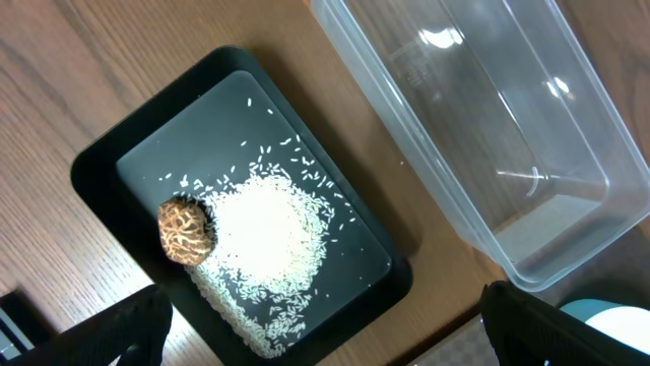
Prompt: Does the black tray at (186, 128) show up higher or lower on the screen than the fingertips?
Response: higher

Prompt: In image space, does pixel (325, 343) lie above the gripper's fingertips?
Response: no

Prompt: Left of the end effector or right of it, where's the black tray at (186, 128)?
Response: left

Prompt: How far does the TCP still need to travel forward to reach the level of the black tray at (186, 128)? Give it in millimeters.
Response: 233

